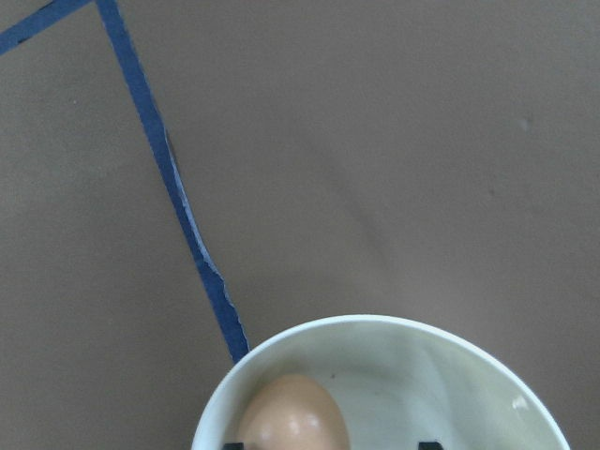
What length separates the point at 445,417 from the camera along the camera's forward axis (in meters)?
0.175

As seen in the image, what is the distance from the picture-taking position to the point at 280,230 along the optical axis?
190 mm

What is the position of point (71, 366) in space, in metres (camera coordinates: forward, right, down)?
(0.213, -0.112, 0.068)

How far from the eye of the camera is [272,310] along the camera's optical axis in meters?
0.191

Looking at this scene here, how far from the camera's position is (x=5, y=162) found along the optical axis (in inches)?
8.56

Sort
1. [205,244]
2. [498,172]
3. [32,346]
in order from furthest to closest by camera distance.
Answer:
[32,346]
[205,244]
[498,172]

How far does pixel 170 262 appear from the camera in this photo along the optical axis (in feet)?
0.658

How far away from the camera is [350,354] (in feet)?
0.582

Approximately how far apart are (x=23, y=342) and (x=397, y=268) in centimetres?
18.8

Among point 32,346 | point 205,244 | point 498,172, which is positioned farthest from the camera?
point 32,346

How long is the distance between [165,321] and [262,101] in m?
0.109

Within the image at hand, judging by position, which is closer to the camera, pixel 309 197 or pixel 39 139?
pixel 309 197

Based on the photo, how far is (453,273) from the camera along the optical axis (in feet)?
0.576

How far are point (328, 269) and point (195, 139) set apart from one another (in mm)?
83

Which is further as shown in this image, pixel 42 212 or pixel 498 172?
pixel 42 212

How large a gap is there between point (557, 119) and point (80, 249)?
21.5 cm

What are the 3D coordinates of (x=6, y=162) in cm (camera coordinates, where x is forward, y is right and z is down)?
(21.7, -14.7, -3.3)

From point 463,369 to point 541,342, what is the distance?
33 mm

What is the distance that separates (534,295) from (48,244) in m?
0.220

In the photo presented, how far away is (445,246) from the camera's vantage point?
0.577 feet

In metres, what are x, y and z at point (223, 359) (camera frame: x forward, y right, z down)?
(0.197, -0.035, 0.060)

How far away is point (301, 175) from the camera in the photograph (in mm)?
187

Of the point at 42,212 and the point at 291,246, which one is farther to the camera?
the point at 42,212
